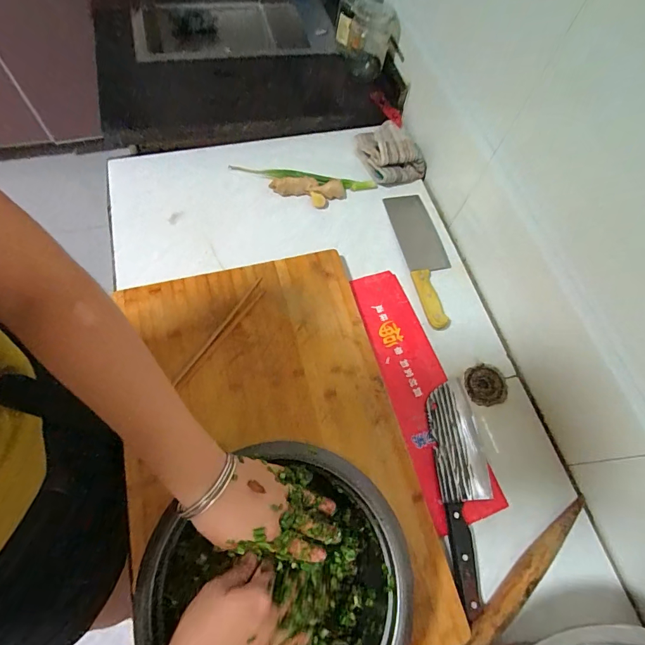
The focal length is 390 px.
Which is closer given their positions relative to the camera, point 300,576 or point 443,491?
point 300,576

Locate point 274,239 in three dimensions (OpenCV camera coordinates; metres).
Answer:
(-0.088, -0.152, 0.710)

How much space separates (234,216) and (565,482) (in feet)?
2.253

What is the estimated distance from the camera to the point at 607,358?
501 millimetres

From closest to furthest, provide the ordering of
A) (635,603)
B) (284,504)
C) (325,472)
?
(284,504) → (325,472) → (635,603)

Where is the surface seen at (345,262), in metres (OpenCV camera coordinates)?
(0.041, -0.107, 0.690)

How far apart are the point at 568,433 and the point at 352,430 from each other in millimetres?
318

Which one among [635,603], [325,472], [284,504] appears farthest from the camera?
[635,603]

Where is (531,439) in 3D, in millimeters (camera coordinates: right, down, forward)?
(314, 175, 580)

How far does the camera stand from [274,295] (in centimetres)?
63.0

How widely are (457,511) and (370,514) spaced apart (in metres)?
0.185

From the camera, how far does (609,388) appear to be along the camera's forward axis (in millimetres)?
497

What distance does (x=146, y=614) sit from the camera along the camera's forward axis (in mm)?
355

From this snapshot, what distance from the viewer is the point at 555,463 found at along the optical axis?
0.559 meters

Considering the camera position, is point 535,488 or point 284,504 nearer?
point 284,504

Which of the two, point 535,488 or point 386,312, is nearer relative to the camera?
point 535,488

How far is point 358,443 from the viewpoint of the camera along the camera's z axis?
1.780 ft

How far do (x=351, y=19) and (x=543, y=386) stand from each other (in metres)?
0.795

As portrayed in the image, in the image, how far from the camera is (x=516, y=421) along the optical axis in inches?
23.42

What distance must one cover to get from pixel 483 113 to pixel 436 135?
0.133 meters

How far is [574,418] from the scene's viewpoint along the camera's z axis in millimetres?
553

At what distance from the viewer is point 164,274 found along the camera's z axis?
2.189 feet

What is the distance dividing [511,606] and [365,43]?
100.2cm
